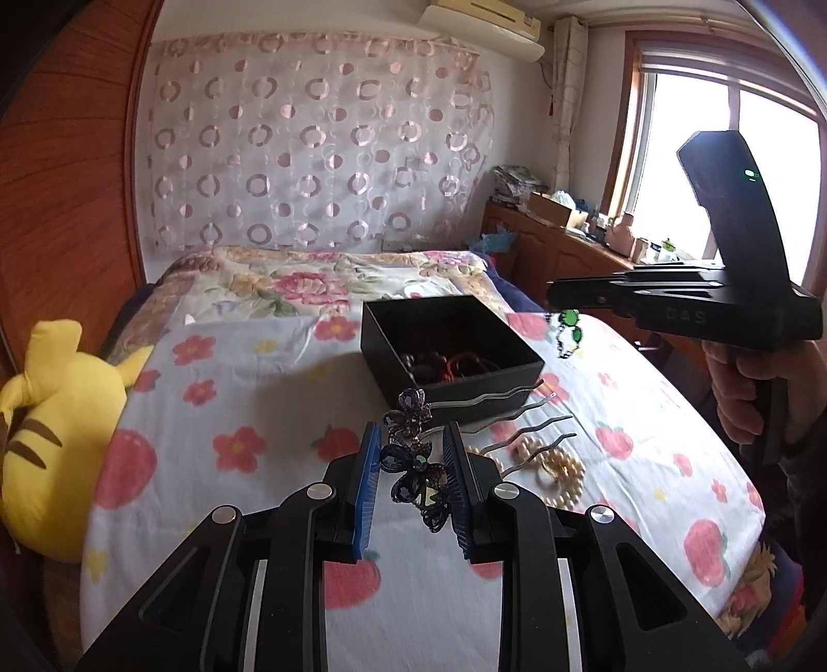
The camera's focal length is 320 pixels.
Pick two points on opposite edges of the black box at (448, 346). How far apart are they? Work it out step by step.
True size ≈ 15.0 cm
Opposite edges: (364, 357), (520, 337)
Apparent size = √((520 − 364)² + (357 − 337)²) = 157 px
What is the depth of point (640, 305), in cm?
11.9
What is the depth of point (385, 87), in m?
1.452
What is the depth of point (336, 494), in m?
0.077
